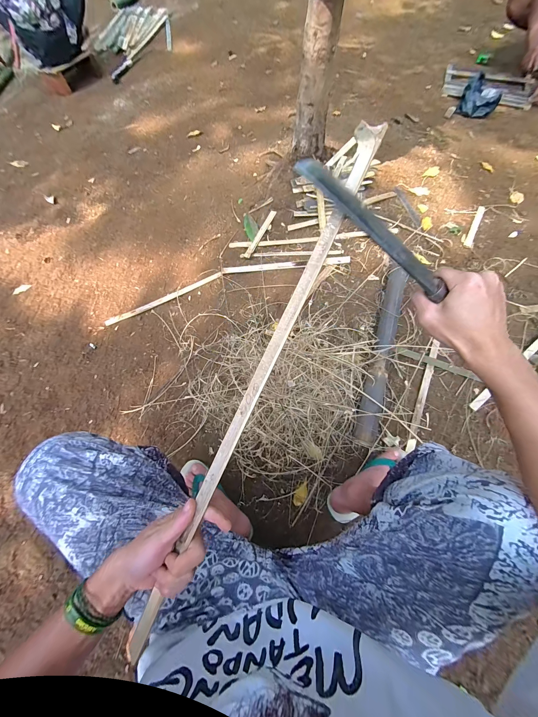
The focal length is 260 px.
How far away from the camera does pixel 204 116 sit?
158.6 centimetres

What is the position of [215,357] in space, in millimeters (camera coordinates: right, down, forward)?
(-186, -2, 892)

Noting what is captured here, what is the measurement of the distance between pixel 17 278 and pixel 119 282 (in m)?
0.480

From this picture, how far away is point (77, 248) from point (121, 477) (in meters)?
1.180

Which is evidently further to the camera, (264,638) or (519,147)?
(519,147)

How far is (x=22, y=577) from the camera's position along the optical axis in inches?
27.24

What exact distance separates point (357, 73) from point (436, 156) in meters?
1.058

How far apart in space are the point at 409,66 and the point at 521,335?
212.5 cm

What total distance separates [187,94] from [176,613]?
2546 mm

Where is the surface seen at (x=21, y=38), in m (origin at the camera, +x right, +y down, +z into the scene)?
(-1.498, -1.934, 1.554)

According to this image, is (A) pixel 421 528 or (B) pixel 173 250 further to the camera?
(B) pixel 173 250

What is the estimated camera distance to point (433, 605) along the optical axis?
0.294 meters

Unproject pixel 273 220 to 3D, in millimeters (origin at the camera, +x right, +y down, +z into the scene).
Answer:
(20, -574, 1069)

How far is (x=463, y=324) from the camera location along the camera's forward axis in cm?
30.0

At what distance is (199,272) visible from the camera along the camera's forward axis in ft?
3.414

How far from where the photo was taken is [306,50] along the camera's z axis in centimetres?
79.5

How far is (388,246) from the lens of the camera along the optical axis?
0.293m

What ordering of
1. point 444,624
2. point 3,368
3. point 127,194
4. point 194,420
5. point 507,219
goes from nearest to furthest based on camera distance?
point 444,624 → point 194,420 → point 3,368 → point 507,219 → point 127,194

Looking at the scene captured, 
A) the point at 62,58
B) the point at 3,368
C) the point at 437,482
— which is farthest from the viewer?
the point at 62,58

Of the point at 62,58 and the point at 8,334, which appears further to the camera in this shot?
the point at 62,58

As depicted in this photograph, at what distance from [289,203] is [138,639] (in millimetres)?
1254

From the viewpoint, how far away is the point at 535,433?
26.2cm

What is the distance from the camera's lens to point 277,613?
332 mm
